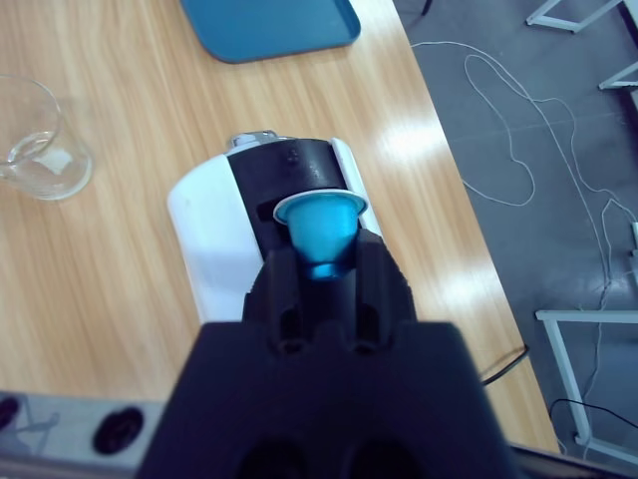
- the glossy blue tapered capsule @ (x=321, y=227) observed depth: 10.3 cm.
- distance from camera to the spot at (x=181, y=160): 32.0 cm.
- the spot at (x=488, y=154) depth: 171.2 cm.
